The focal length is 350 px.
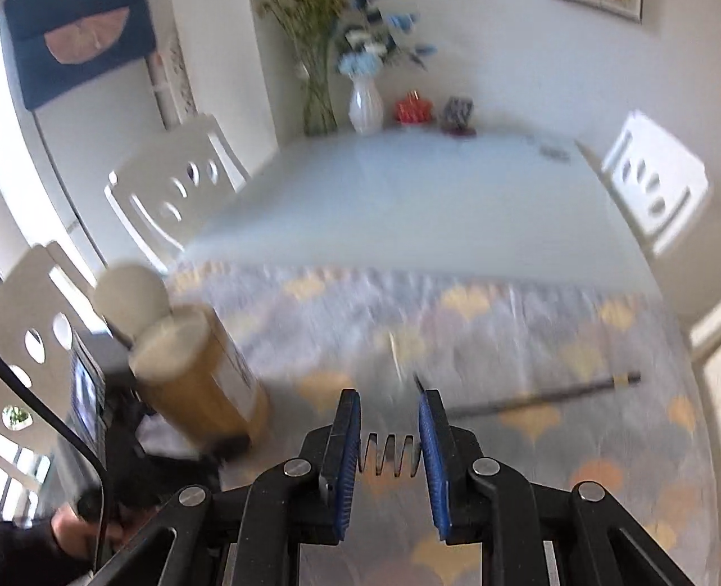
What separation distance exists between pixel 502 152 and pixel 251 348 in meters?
0.686

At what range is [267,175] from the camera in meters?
0.731

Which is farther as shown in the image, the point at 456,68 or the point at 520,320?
the point at 456,68

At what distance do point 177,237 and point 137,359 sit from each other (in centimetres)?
54.2

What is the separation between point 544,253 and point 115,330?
1.658 ft

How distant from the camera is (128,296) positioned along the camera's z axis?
20.9 centimetres

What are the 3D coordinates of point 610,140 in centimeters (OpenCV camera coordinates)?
(71.7, -46.3, 74.8)

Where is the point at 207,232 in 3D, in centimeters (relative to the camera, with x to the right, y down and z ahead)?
(-28.2, -11.3, 58.6)

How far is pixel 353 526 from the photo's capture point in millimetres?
231

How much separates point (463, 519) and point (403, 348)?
29.0 cm

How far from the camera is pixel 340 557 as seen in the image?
0.212 metres

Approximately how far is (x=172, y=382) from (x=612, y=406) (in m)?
0.382

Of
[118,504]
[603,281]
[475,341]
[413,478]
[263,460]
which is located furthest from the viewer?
[603,281]

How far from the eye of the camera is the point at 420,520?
0.228 metres

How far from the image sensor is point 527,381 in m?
0.303

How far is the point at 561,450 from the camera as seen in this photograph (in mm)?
246

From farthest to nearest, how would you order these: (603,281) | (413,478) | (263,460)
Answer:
(603,281), (263,460), (413,478)

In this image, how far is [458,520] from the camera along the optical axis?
0.060m

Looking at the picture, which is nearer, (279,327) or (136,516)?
(136,516)

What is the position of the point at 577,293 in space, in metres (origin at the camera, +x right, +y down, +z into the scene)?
(0.267, -0.002, 0.368)

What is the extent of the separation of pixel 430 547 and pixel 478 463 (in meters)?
0.208

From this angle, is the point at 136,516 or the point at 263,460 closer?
the point at 136,516

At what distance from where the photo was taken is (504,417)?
281 millimetres
